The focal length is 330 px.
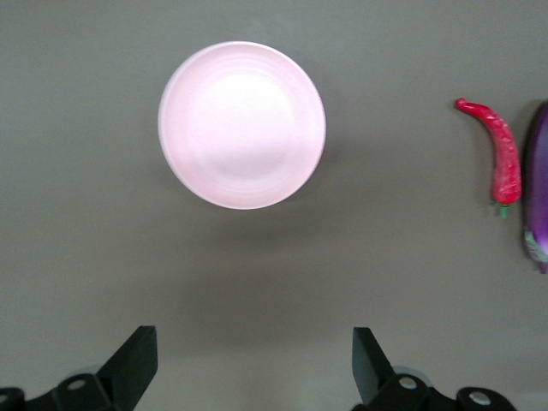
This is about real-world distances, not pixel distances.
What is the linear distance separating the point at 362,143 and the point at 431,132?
3.57 inches

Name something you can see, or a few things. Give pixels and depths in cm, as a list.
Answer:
- chili [498, 153]: 43.0 cm
- pink plate [241, 126]: 41.2 cm

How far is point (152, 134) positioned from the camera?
0.419 meters

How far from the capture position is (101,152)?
16.72 inches

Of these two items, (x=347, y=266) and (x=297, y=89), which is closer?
(x=297, y=89)

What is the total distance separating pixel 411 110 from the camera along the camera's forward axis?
421mm

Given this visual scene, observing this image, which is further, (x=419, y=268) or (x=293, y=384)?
(x=293, y=384)

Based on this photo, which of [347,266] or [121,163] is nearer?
[121,163]

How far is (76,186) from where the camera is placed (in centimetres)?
43.7

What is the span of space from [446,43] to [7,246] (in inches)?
25.10

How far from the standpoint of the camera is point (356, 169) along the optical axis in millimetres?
442

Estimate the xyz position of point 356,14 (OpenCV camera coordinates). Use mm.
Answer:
(93, -228, 385)

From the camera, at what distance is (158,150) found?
42.6 cm

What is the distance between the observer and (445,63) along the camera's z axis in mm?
405

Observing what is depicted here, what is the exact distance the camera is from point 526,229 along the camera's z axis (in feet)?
1.510

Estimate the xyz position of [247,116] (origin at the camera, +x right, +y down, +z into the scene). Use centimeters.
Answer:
(-3.5, -11.4, 40.8)

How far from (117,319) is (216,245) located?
0.651ft

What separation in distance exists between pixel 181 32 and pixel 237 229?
25.4 centimetres
